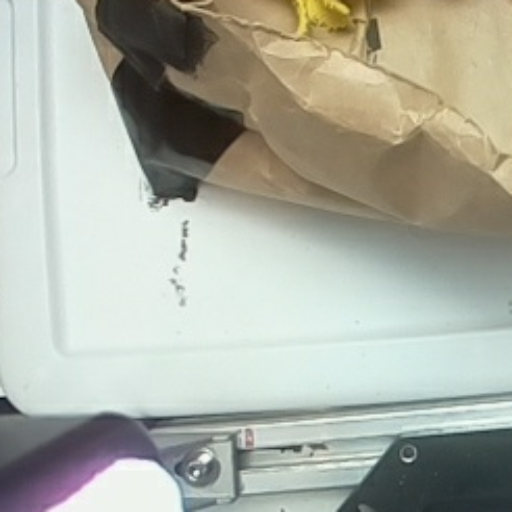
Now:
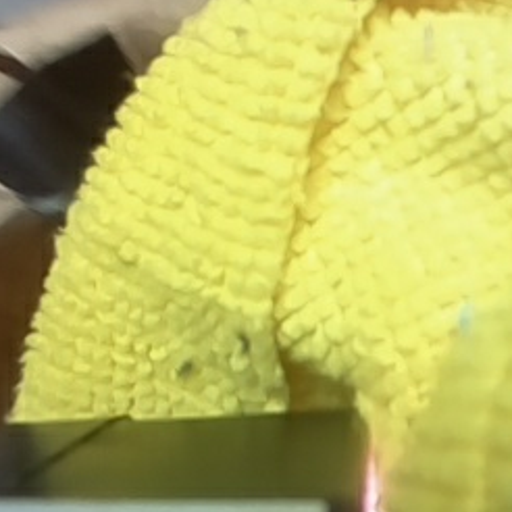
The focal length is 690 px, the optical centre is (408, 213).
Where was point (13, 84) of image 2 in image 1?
out of view
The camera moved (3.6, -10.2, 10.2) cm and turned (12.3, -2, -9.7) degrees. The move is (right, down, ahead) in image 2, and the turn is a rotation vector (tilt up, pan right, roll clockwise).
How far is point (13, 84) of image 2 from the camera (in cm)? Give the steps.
In image 1: out of view, so can't triangulate
Estimated depth ~ 14.2 cm
